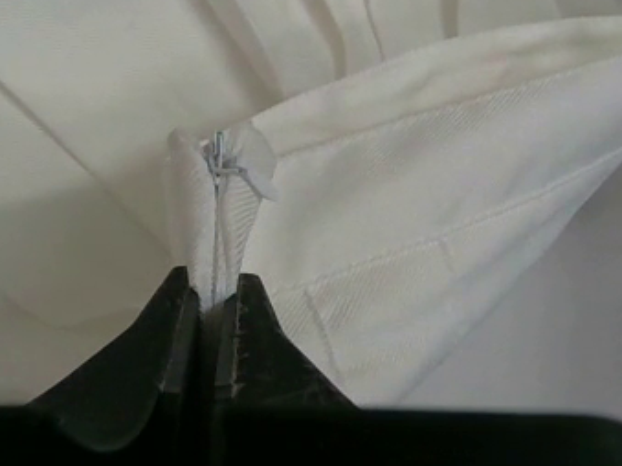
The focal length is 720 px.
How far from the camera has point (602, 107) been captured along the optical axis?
25.7 centimetres

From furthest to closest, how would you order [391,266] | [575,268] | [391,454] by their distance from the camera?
[575,268] > [391,266] > [391,454]

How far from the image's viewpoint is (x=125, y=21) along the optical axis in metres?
0.240

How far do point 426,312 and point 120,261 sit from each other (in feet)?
0.342

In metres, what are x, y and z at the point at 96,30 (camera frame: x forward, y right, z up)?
(0.234, -0.072, 0.068)

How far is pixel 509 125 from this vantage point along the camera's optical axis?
23.7cm

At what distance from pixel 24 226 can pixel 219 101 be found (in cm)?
8.4

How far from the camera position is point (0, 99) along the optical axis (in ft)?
0.710

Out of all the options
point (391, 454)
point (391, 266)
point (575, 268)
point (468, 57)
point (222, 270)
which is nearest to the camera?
point (391, 454)

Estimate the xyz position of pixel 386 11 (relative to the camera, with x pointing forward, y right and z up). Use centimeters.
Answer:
(30.9, 3.2, 9.5)

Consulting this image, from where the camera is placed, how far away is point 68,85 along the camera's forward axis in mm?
229

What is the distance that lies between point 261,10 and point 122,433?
22.9 centimetres

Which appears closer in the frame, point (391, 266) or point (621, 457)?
point (621, 457)

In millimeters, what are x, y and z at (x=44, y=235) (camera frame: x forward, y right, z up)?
(228, -87, -1)

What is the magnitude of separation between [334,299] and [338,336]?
11 mm

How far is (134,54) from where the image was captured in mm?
244

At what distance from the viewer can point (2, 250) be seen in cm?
22.1

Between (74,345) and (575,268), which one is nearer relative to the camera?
(74,345)

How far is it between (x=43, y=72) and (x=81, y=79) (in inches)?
0.52

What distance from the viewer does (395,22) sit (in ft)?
1.020

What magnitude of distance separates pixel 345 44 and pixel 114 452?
0.843 feet

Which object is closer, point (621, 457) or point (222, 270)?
point (621, 457)

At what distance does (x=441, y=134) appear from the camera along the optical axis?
226 mm
